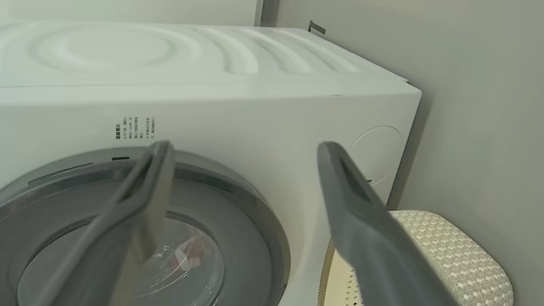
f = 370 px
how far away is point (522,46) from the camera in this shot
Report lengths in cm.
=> 47.3 cm
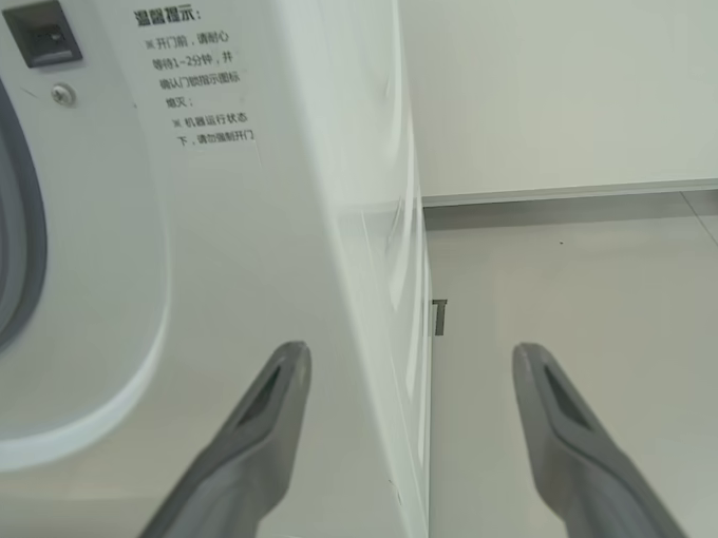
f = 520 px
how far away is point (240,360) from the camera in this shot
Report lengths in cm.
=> 26.7 cm
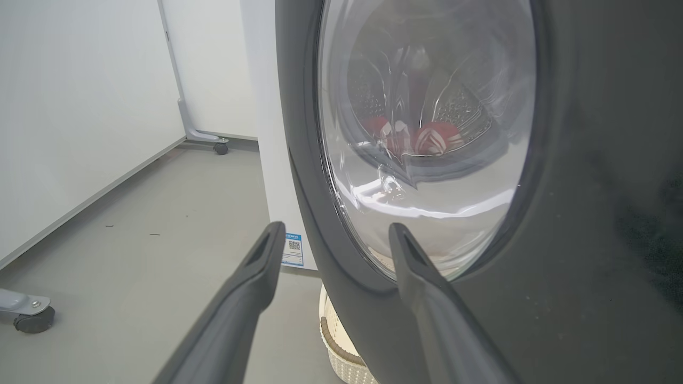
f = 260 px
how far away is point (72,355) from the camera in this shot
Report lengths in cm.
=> 46.9 cm
